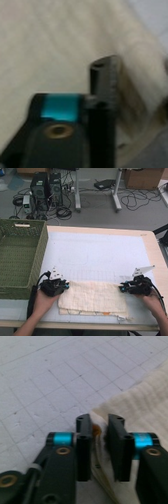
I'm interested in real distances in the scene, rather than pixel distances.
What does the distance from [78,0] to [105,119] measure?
2.81 inches

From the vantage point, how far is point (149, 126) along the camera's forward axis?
9.4 centimetres

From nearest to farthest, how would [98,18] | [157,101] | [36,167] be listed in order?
[36,167] → [157,101] → [98,18]

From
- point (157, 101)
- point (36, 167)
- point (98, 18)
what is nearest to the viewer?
point (36, 167)

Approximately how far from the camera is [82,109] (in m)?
0.081

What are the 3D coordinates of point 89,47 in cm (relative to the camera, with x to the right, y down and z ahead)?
(0.2, -1.4, 11.6)

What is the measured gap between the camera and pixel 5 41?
0.137m

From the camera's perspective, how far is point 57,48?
0.122m

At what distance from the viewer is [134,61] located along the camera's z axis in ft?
0.324

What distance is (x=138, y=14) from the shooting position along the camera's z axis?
4.96 inches

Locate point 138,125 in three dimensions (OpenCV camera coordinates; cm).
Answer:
(1.7, 1.3, 9.5)

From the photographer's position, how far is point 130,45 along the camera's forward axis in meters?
0.102

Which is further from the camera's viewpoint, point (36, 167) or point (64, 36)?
point (64, 36)

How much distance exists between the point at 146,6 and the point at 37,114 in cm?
7.5

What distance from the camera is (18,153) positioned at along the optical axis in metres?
0.072

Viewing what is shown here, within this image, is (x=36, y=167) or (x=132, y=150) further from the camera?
(x=132, y=150)

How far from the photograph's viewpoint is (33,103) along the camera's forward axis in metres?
0.085

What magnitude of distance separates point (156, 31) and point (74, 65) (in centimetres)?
3.7

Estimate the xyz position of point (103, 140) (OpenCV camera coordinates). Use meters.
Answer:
(0.005, 0.014, 0.075)

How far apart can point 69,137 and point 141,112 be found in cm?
3.3

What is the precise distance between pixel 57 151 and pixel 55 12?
8.2 cm

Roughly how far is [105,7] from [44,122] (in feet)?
0.190
